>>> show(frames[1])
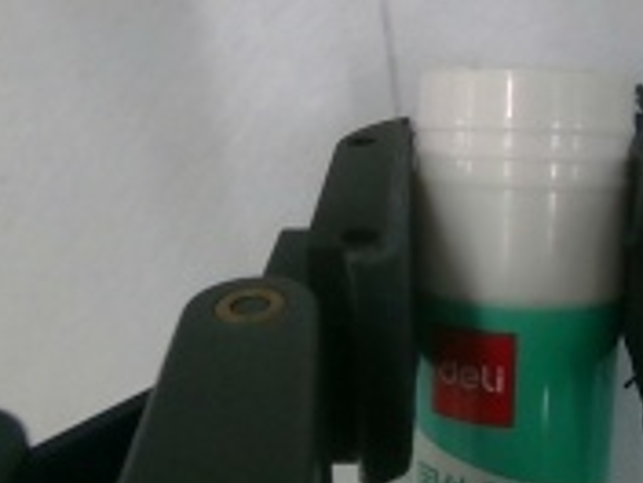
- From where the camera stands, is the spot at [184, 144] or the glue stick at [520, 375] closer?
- The glue stick at [520, 375]
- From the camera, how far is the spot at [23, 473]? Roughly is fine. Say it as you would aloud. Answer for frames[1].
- Sixty-six millimetres
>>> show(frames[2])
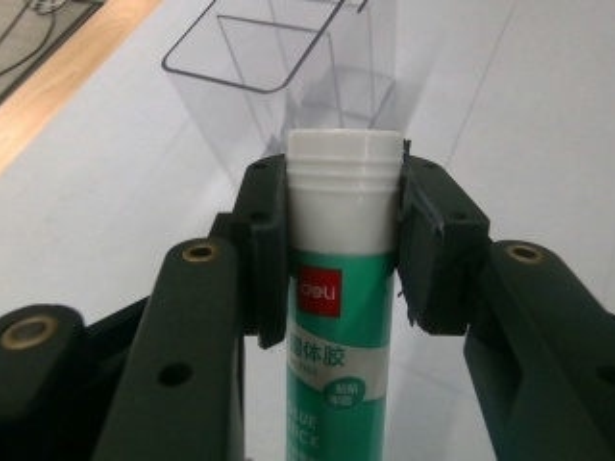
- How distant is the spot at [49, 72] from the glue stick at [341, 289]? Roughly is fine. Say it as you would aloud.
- Four hundred thirty-four millimetres
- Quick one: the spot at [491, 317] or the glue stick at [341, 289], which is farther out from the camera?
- The glue stick at [341, 289]
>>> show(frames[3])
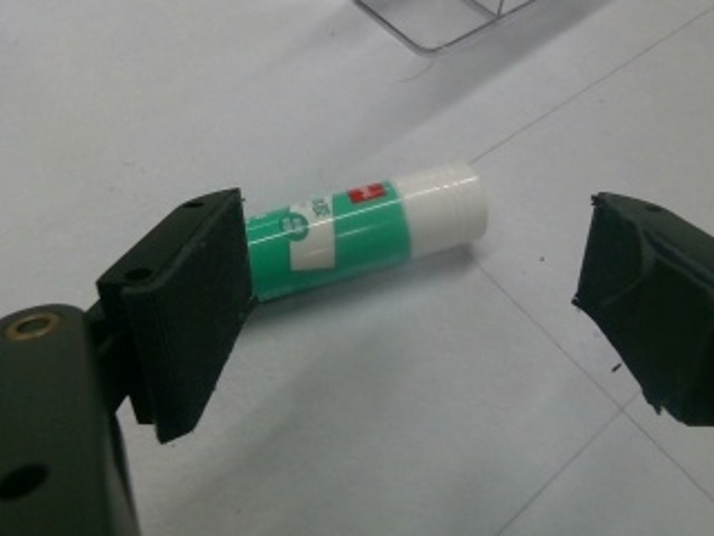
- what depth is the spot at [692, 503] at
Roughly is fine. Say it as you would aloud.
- One hundred nineteen millimetres
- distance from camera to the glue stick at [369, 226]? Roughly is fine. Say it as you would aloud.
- One hundred thirty-seven millimetres
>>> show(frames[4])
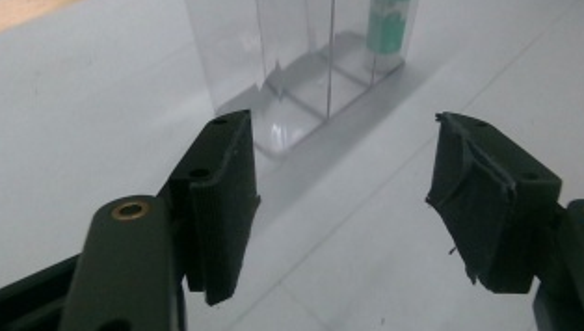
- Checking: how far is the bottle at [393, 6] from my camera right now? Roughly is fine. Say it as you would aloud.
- Two hundred thirty-one millimetres
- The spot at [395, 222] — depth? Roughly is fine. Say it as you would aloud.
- One hundred ninety-eight millimetres
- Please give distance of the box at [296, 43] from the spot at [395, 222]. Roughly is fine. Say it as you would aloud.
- Ninety-nine millimetres
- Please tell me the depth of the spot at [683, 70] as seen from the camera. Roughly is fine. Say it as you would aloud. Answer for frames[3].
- Two hundred three millimetres
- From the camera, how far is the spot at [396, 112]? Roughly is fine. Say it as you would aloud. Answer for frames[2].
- Two hundred seventy-seven millimetres
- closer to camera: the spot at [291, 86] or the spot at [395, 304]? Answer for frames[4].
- The spot at [395, 304]
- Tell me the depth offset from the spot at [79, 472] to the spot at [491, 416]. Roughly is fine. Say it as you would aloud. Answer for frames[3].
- Eighty millimetres
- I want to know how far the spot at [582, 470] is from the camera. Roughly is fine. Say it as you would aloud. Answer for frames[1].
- Eighty-five millimetres
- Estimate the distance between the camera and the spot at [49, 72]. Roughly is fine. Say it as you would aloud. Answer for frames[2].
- Four hundred three millimetres
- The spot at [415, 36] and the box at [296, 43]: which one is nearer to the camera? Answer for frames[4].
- The box at [296, 43]
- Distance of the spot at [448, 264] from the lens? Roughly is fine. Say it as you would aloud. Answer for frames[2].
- Eighty-two millimetres
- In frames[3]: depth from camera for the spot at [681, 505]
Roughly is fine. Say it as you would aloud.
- One hundred nineteen millimetres
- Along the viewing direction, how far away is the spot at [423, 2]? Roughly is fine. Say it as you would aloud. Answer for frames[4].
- Three hundred forty millimetres
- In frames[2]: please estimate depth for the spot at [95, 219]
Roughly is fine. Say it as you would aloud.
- Two hundred seventy-five millimetres
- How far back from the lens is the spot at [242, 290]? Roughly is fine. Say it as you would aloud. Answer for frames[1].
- Eighty-one millimetres
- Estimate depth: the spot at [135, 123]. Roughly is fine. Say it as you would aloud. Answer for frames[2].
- Three hundred sixteen millimetres
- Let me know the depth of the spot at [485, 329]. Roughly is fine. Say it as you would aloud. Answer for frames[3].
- One hundred forty-four millimetres
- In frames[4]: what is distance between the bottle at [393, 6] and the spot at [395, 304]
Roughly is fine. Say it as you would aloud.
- One hundred sixty-four millimetres
